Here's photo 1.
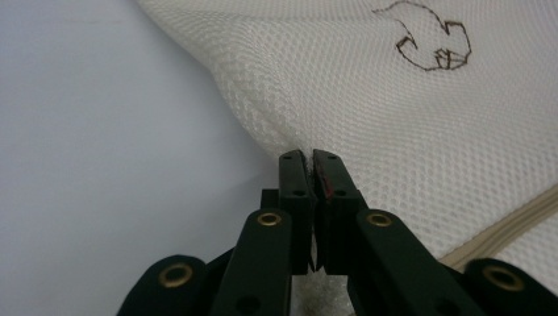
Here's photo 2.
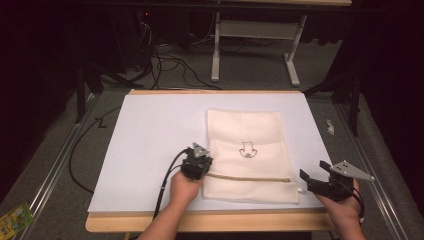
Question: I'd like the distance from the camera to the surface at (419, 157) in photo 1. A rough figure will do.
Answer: Estimated at 14 cm.

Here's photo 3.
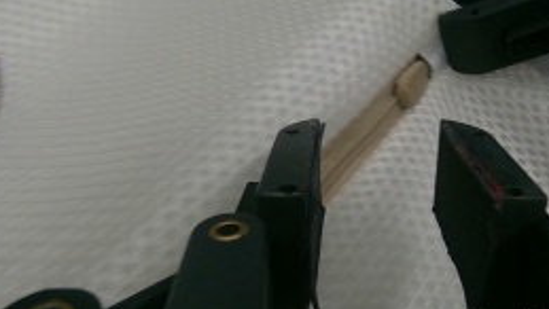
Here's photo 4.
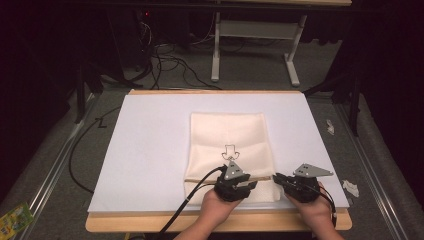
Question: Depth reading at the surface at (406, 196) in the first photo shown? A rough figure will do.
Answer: Roughly 13 cm from the viewpoint.

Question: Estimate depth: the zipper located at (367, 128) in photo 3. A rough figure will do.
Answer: Depth: 13 cm.

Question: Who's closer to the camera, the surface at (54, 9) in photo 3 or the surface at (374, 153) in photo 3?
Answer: The nearer one is the surface at (374, 153) in photo 3.

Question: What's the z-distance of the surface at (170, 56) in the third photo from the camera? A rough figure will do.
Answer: The camera is 18 cm from the surface at (170, 56) in the third photo.

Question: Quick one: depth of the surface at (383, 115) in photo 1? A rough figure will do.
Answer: 17 cm.

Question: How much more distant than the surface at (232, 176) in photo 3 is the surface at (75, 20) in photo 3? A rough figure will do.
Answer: by 9 cm

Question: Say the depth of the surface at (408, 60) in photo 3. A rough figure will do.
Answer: 14 cm.

